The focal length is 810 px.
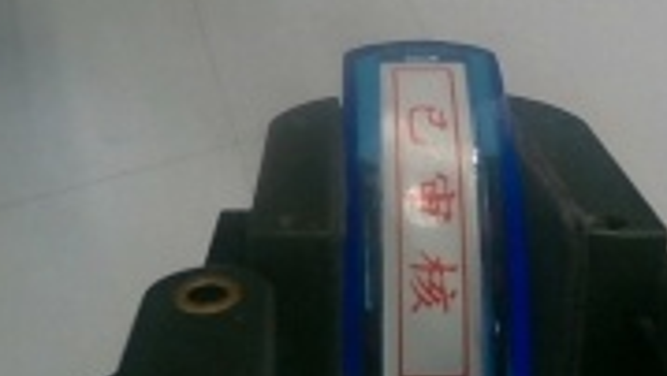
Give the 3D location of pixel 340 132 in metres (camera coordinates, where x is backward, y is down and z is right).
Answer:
(-0.096, -0.007, 0.001)

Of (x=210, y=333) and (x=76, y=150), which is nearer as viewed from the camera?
(x=210, y=333)

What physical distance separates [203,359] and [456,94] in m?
0.046

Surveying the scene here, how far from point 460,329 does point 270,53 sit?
27.7cm

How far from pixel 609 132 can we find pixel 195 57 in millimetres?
176

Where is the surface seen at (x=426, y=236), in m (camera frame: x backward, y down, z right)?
(-0.088, 0.005, 0.010)

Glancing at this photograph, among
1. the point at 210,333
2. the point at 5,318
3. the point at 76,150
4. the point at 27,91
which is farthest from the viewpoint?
the point at 27,91

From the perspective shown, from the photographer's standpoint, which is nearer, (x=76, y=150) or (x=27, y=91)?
(x=76, y=150)

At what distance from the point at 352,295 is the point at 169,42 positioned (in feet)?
0.958

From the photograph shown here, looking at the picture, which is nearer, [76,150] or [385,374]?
[385,374]

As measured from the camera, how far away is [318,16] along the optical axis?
1.188 ft

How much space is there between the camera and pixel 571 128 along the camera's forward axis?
0.094 meters

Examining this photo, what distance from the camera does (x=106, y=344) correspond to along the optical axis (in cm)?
27.5

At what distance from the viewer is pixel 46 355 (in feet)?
0.900

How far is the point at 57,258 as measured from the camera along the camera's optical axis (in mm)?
296

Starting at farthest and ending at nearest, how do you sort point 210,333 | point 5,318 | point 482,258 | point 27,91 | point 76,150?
point 27,91 > point 76,150 > point 5,318 > point 482,258 > point 210,333

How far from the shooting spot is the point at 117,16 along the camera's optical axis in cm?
37.1

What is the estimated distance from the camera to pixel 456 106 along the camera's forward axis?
93mm

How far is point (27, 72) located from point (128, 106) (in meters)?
0.054

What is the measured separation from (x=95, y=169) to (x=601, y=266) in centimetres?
27.3

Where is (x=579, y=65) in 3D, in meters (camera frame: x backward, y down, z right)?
(-0.333, -0.052, 0.103)

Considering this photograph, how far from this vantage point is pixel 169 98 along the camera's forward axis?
0.340 m

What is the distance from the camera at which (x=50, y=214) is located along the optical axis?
309 mm
